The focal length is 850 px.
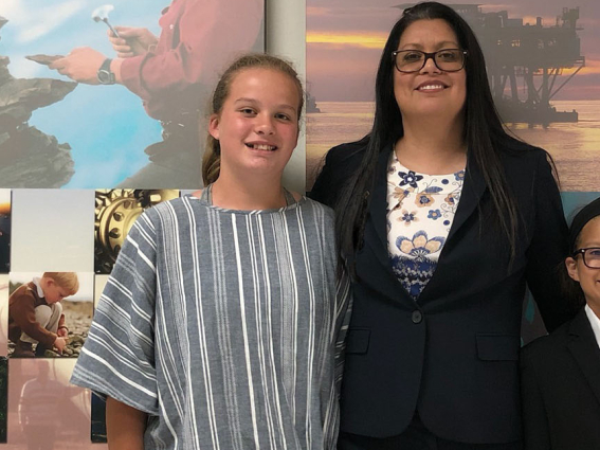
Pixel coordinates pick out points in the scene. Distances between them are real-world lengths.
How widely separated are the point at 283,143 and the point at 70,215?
74 centimetres

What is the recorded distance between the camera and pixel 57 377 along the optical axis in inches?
88.3

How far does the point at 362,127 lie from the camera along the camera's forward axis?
2.18 meters

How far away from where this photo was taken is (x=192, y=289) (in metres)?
1.75

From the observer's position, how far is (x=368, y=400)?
1.73 m

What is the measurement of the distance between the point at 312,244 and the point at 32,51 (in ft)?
3.26

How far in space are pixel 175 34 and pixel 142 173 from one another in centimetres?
37

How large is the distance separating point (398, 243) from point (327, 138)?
0.49 metres

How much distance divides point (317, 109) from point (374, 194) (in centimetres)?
44

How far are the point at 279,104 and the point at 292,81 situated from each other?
0.07 metres

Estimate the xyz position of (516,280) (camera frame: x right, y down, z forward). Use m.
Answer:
(0.47, 0.12, 1.81)

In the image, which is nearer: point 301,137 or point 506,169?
point 506,169

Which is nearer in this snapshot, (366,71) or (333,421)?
(333,421)

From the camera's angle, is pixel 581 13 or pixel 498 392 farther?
pixel 581 13

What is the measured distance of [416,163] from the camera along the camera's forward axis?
6.18 ft

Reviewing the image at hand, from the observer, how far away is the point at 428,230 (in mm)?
1793

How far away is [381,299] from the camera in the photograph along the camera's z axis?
1.77 meters

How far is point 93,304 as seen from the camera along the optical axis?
2.24m

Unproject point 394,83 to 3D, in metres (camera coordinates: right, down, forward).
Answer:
(0.21, -0.32, 1.92)

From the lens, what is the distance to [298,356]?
1745 mm

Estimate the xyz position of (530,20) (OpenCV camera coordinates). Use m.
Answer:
(0.60, -0.53, 2.17)
